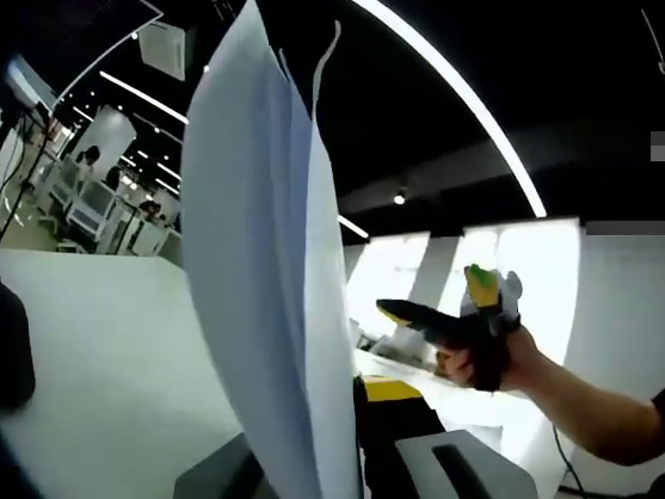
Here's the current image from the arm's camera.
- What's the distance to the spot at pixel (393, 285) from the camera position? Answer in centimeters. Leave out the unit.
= 388
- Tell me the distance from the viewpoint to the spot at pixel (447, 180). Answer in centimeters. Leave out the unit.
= 272
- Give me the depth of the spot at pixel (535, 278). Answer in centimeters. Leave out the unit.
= 202
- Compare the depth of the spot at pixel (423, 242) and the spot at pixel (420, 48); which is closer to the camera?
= spot at pixel (420, 48)
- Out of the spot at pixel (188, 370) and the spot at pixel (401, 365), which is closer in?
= spot at pixel (188, 370)
